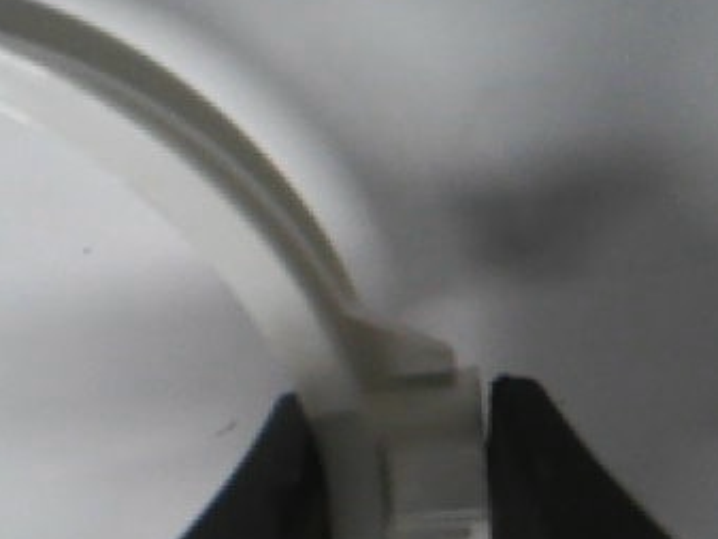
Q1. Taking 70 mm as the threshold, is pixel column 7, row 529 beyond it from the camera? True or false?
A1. true

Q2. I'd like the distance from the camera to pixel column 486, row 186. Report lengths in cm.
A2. 13.6 cm

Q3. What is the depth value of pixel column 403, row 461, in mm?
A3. 107 mm

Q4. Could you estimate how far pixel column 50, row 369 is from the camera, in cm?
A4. 15.9 cm

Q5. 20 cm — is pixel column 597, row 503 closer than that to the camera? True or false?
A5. true

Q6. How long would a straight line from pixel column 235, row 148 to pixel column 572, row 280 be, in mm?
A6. 50 mm

